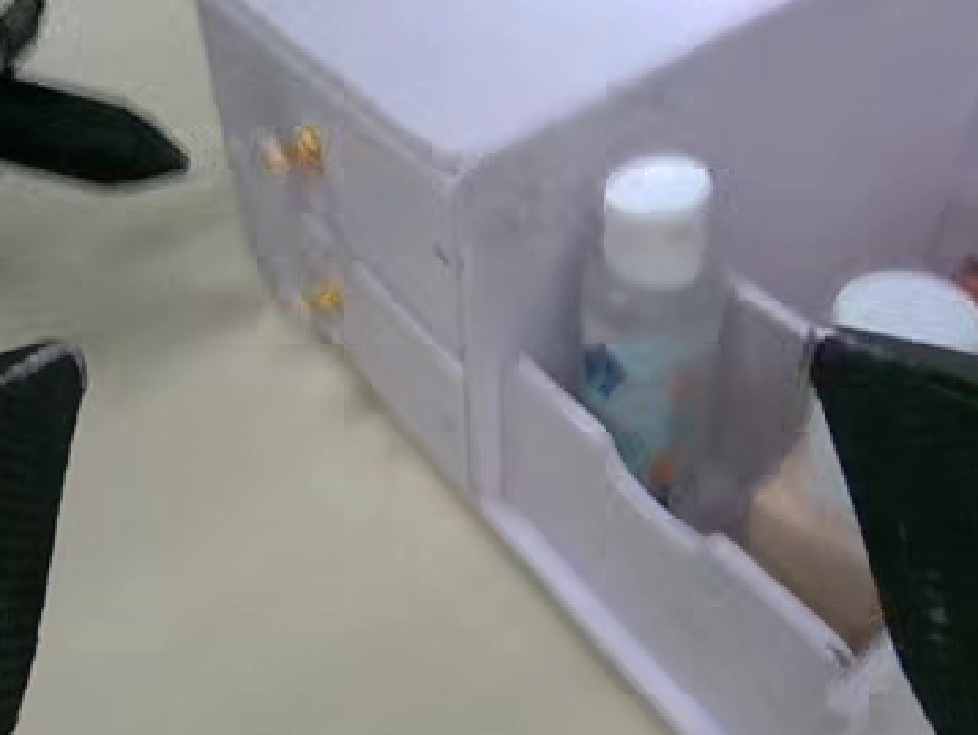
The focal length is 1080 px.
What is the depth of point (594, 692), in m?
0.262
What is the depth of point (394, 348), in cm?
30.4
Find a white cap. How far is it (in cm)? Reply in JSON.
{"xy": [662, 192], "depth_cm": 22.4}
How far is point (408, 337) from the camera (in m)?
0.292
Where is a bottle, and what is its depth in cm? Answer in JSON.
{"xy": [657, 285], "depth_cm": 22.9}
